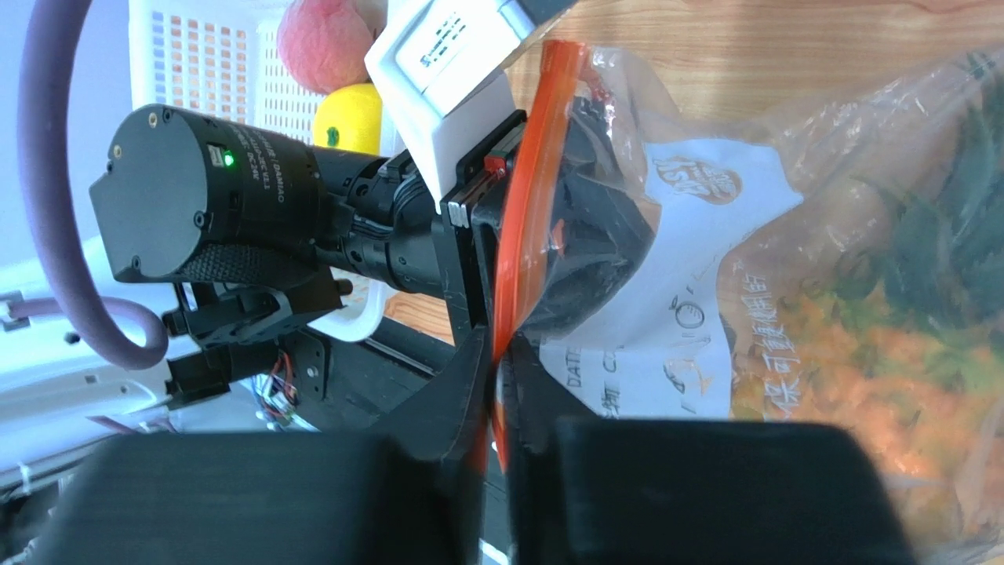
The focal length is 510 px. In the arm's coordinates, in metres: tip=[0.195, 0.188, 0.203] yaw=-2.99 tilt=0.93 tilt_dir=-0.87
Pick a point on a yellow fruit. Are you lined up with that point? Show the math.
Yellow fruit: pixel (350, 111)
Spot straight below the gripper: (679, 274)
Gap right in the image ≈ -0.202 m
Gap up in the image ≈ 0.108 m
Image right, in the arm's axes = (cos(yaw), sin(yaw)) = (cos(-2.99), sin(-2.99)) = (-0.989, -0.151)
Image up, in the arm's axes = (-sin(yaw), cos(yaw)) = (0.151, -0.989)
Move = gap right × image right + gap up × image up = -0.202 × (-0.989, -0.151) + 0.108 × (0.151, -0.989) = (0.216, -0.076) m
Goal = tip + move = (0.195, 0.188) + (0.216, -0.076) = (0.411, 0.112) m
Length of the move = √(0.216² + (-0.076)²) = 0.229 m
Lined up (within 0.02 m)? 0.229 ≥ 0.02, so no
